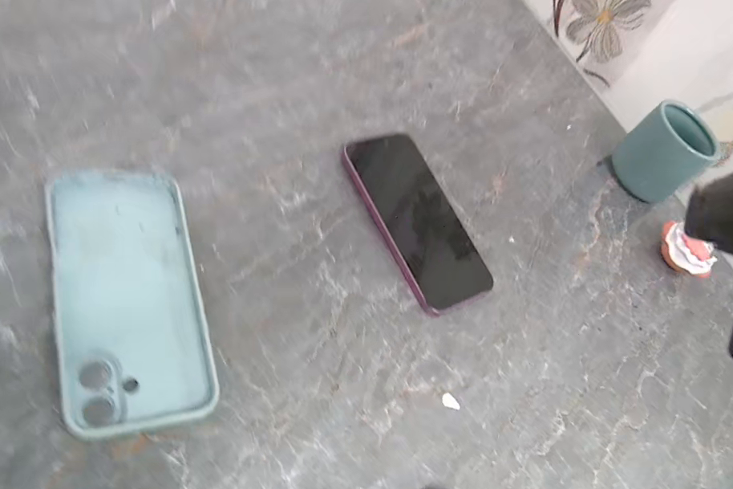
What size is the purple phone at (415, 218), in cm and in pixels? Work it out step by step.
Actual size ≈ 14.4 cm
Endpoints: (370, 137), (461, 302)
Apparent size = √((461 - 370)² + (302 - 137)²) = 188 px
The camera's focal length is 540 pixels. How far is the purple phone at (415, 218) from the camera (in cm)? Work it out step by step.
Distance from the camera = focal length × actual size / apparent size = 540 × 14.4 / 188 = 41.4 cm
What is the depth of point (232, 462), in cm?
28.6
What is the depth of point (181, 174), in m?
0.359
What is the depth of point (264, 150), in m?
0.398
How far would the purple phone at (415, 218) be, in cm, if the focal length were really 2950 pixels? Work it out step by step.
Distance from the camera = focal length × actual size / apparent size = 2950 × 14.4 / 188 = 226.0 cm
